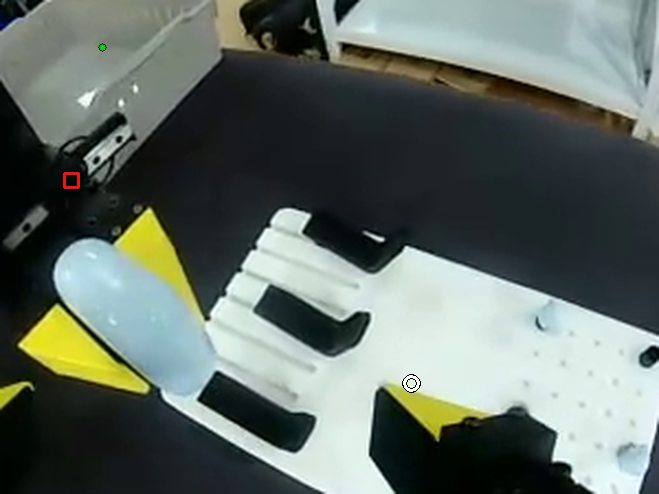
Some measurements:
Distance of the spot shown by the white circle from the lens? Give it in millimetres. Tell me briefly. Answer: I'd say 254 millimeters.
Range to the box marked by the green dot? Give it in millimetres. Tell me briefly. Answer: It's 546 millimeters away.
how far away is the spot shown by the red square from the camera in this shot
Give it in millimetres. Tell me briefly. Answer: It's roughly 171 millimeters from the lens.
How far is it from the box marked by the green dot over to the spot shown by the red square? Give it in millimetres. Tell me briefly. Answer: They're about 494 millimeters apart.
